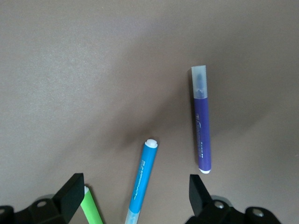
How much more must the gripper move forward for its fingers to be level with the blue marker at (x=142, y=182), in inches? 2.1 in
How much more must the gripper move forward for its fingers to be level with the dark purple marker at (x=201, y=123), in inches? 1.9 in
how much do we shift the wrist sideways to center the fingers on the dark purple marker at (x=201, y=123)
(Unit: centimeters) 7.0 cm right
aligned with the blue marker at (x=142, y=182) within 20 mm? nope
